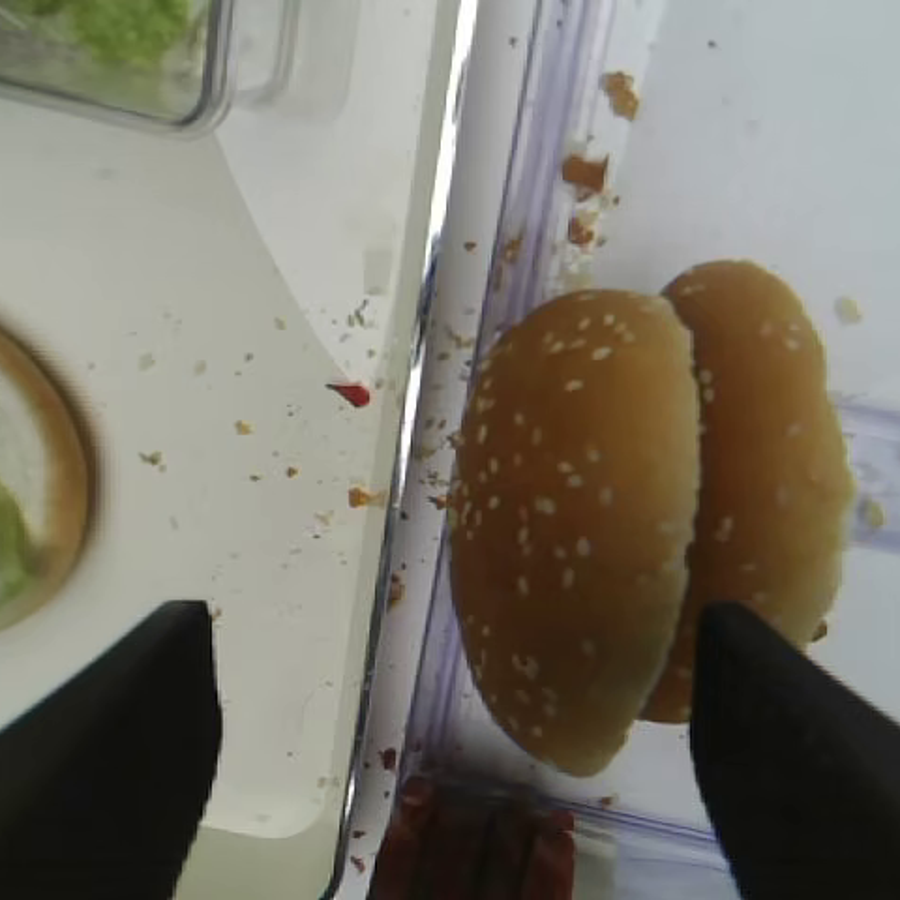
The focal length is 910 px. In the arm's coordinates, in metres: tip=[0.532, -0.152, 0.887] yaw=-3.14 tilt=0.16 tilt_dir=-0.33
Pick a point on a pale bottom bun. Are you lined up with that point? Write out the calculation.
Pale bottom bun: pixel (771, 529)
Going straight down, the gripper lands at: (478, 583)
Gap right in the image ~ 0.044 m
Gap up in the image ~ 0.010 m
Image right, in the arm's axes = (cos(yaw), sin(yaw)) = (cos(-3.14), sin(-3.14)) = (-1.000, -0.002)
Image up, in the arm's axes = (-sin(yaw), cos(yaw)) = (0.002, -1.000)
Move = gap right * image right + gap up * image up = 0.044 * (-1.000, -0.002) + 0.010 * (0.002, -1.000) = (-0.044, -0.010) m
Goal = tip + move = (0.532, -0.152) + (-0.044, -0.010) = (0.488, -0.162) m
Distance to move = sqrt((-0.044)**2 + (-0.010)**2) = 0.045 m
Lined up (within 0.02 m)? 0.045 >= 0.02, so no
